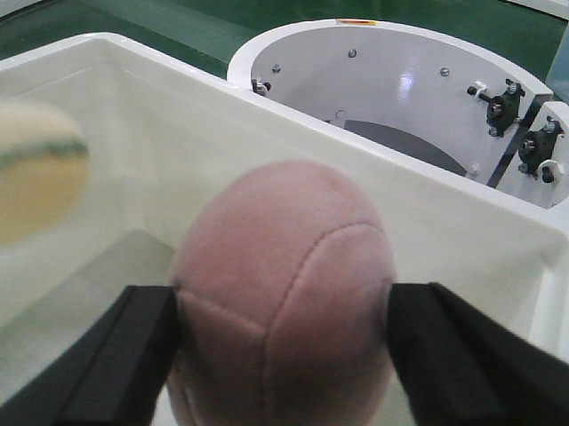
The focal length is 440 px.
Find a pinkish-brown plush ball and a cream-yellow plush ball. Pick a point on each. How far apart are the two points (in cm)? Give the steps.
Pinkish-brown plush ball: pixel (284, 267), depth: about 9.9 cm
Cream-yellow plush ball: pixel (36, 169), depth: about 26.3 cm
Offset in the image plane: about 15.1 cm
Depth offset = 26.3 - 9.9 = 16.4 cm
Straight-line distance = sqrt(offset in the image plane^2 + depth offset^2) = sqrt(15.1^2 + 16.4^2) = 22.3 cm
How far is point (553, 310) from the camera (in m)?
0.225
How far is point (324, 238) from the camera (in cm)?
10.4
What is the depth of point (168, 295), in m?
0.098
